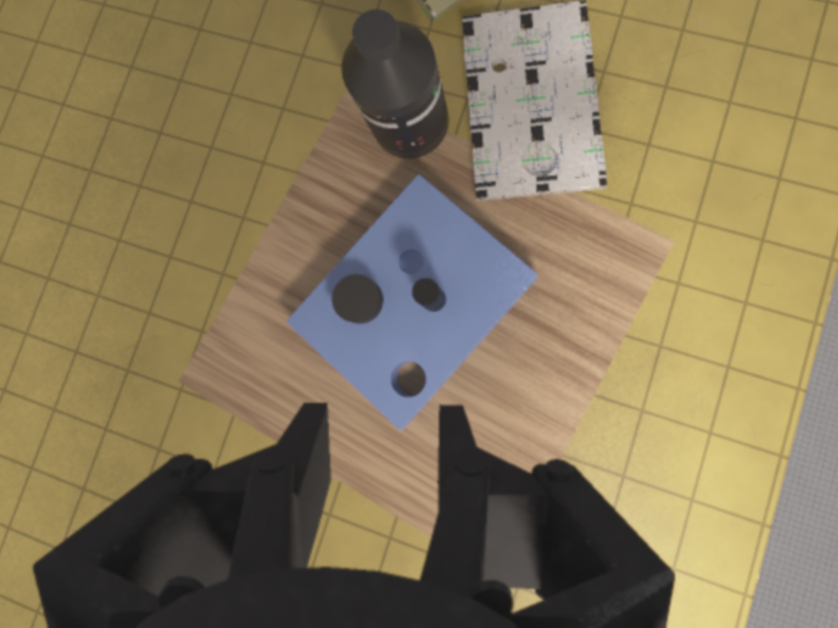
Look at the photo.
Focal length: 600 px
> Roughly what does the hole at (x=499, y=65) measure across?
About 1.3 centimetres
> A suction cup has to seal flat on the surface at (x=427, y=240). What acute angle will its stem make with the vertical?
About 0 deg
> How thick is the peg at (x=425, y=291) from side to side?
About 2.0 centimetres
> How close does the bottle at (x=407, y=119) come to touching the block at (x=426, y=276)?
About 2.4 centimetres
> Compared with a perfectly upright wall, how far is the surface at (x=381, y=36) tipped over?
About 90 deg
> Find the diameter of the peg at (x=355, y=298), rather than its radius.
About 3.9 centimetres
